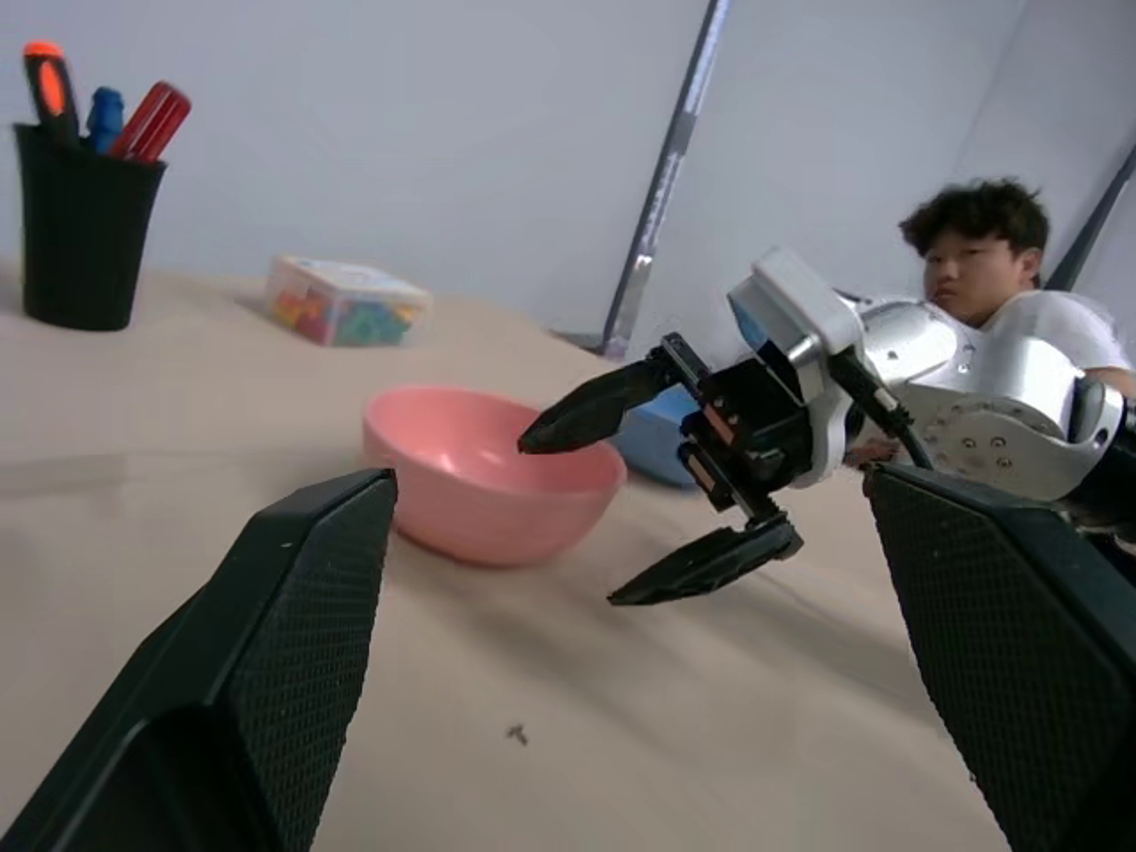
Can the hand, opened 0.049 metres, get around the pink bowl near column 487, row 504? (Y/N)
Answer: N
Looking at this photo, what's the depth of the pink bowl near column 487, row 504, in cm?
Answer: about 28.9 centimetres
